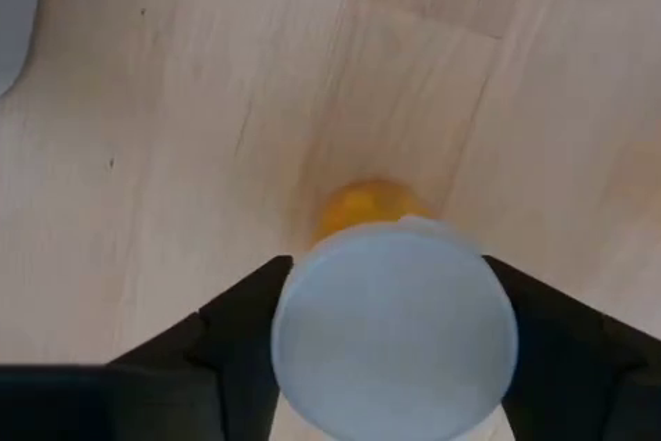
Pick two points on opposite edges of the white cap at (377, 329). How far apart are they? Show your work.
Actual size ≈ 4.2 cm
Opposite edges: (273, 329), (516, 329)
Size in the image = 516 - 273 = 243 px
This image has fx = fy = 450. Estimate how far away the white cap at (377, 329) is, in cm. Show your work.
Distance = focal length · actual size / size in the image = 450 · 4.2 / 243 = 7.8 cm
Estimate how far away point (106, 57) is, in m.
0.140
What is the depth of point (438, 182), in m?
0.150
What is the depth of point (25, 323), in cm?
16.0
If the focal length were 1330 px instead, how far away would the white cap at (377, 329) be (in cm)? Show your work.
Distance = focal length · actual size / size in the image = 1330 · 4.2 / 243 = 23.0 cm
